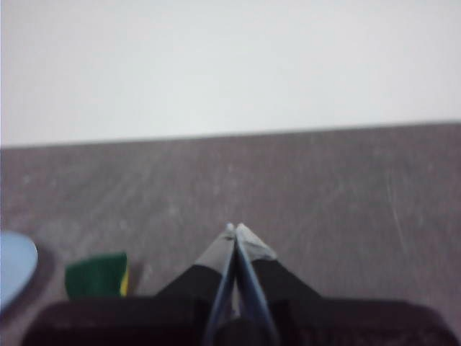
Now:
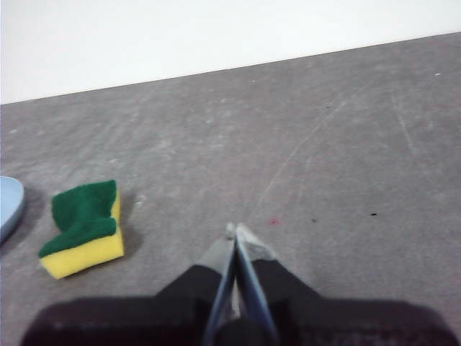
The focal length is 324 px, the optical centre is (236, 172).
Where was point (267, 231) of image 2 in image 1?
hidden
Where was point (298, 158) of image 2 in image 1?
[299, 242]
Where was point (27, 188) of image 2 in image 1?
[38, 247]
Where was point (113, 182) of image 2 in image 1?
[124, 255]
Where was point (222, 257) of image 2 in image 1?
on the gripper
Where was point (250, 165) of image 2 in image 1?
hidden
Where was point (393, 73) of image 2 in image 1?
[389, 159]
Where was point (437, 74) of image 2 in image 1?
[430, 165]
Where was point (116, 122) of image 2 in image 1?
[127, 180]
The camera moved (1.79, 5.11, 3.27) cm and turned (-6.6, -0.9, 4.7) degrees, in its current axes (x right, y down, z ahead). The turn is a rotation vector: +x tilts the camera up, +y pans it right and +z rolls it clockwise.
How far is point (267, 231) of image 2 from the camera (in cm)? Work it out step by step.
Match in image 1: hidden, so can't triangulate
Depth ≈ 29.9 cm
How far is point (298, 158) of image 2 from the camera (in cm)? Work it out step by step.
Match in image 1: (299, 242)
Lens distortion: small
Corrected for the turn = (299, 242) rotated by (6.6, 0.9, -4.7) degrees = (307, 198)
Shift in y = 198 - 158 = 40 px
Pixels from centre = 198 - 172 = 26 px
Depth = (focal length * move down - pixels from centre * move ahead) / shift = (324 * 5.11 - 26 * 3.27) / 40 = (1655.64 - 85.02) / 40 = 1570.62 / 40 = 39.3 cm
